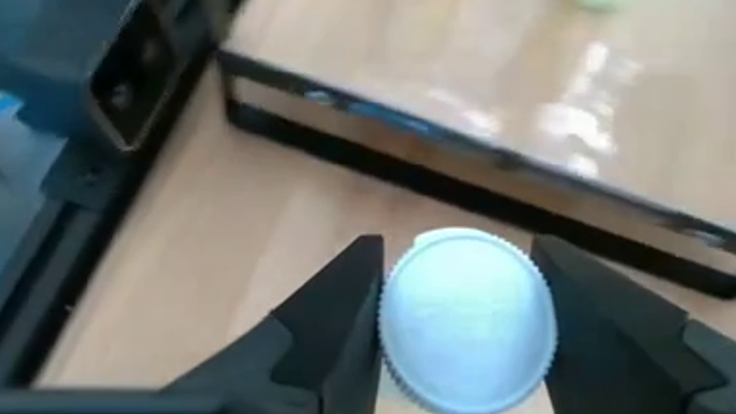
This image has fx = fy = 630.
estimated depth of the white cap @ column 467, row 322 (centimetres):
8.9
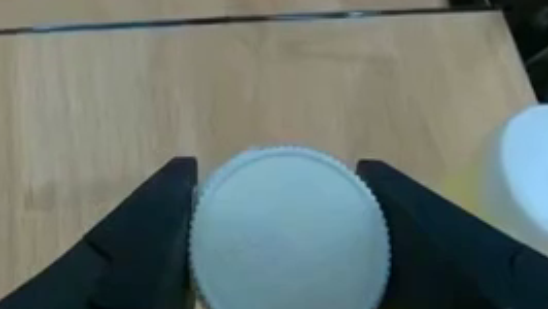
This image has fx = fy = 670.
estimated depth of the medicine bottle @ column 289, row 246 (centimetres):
8.8
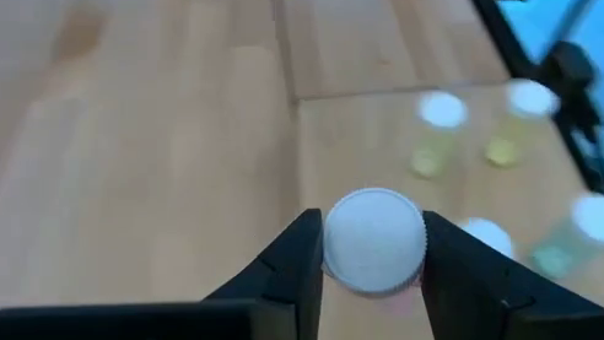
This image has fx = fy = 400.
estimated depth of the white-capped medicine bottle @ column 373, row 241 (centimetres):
9.5
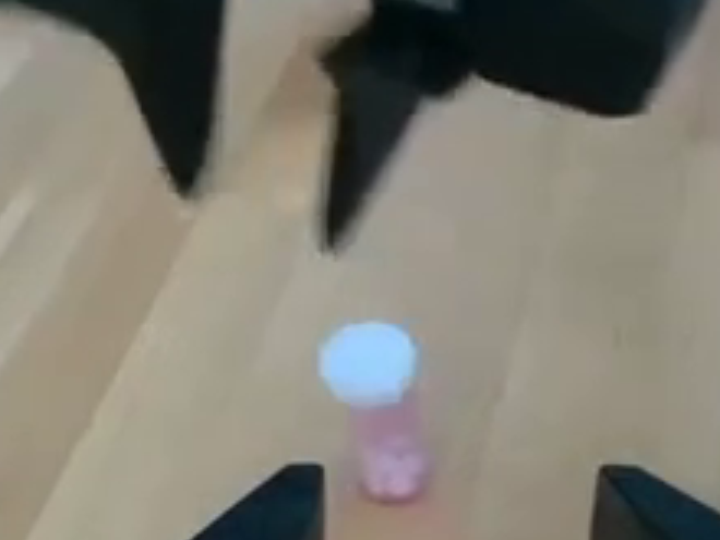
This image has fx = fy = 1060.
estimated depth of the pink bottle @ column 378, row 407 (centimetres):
29.9
